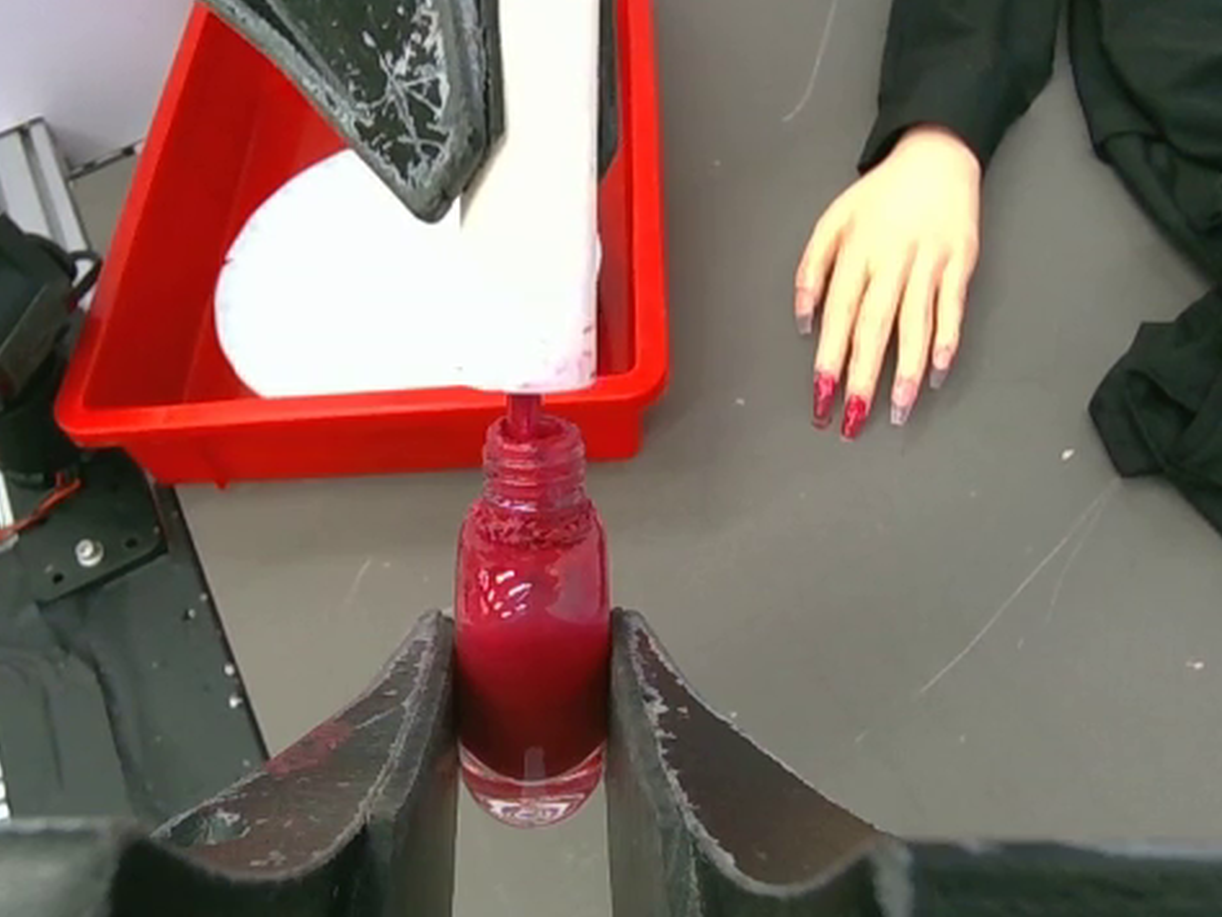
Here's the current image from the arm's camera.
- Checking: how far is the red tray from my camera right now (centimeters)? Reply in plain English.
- 53.8 centimetres, roughly.
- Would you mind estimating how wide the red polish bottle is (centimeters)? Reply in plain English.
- Close to 1.8 centimetres.
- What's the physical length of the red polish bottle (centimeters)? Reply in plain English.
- I'd say 5.6 centimetres.
